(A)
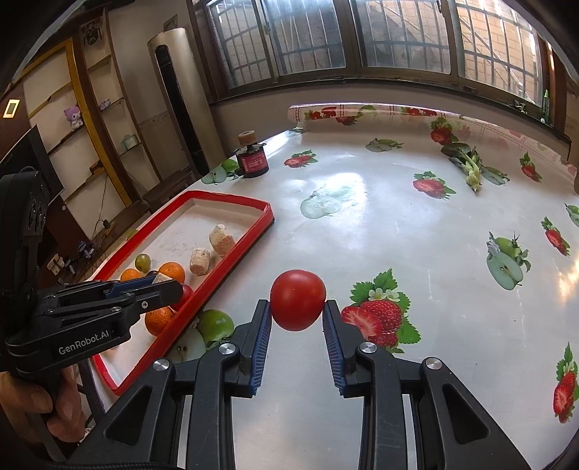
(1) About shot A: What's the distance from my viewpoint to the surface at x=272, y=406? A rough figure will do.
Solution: 14 centimetres
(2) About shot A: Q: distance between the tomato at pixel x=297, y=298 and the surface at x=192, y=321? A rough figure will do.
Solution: 16 centimetres
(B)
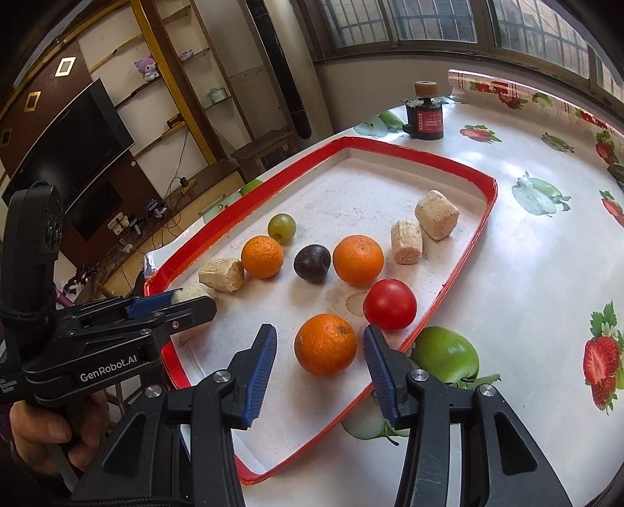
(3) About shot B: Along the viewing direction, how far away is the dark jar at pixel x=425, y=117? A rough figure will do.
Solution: 27 centimetres
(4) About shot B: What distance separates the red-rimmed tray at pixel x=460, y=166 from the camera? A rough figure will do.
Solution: 19 centimetres
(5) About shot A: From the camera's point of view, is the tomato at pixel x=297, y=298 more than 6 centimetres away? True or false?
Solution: True
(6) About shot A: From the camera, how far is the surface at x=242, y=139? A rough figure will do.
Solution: 38 centimetres
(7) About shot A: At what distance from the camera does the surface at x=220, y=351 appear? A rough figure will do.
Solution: 8 centimetres
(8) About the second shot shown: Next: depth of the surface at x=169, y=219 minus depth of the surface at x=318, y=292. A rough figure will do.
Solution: 123 centimetres
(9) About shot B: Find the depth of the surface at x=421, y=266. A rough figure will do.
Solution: 17 centimetres
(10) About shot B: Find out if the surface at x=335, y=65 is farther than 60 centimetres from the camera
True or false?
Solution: True
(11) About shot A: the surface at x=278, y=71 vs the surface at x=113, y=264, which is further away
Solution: The surface at x=278, y=71
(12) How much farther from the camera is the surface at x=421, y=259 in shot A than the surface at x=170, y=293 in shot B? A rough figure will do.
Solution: 5 centimetres
